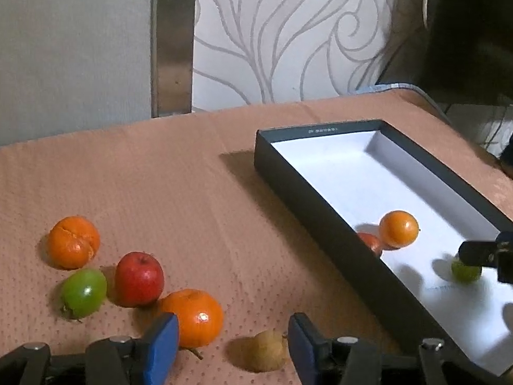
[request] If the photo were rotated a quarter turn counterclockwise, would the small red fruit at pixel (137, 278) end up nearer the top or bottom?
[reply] bottom
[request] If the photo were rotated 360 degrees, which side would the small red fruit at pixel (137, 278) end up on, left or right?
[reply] left
